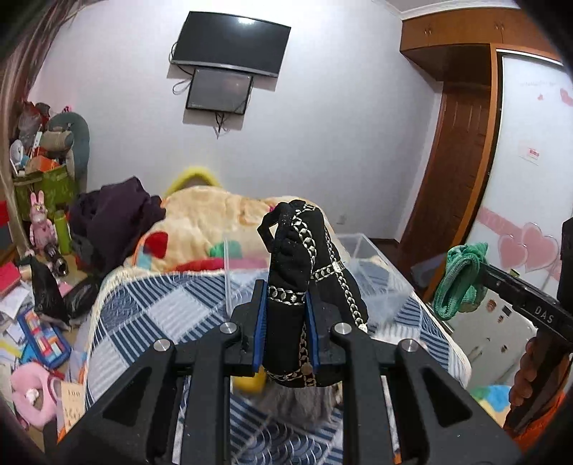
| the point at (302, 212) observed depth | 11.8 centimetres |
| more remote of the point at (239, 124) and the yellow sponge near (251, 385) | The point at (239, 124) |
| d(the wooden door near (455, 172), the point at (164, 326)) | 228.7 centimetres |
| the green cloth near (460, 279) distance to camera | 13.1 centimetres |
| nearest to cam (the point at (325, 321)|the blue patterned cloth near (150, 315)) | The point at (325, 321) |
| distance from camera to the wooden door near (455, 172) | 156.2 centimetres |
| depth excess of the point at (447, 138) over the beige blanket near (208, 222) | 92.1 centimetres |
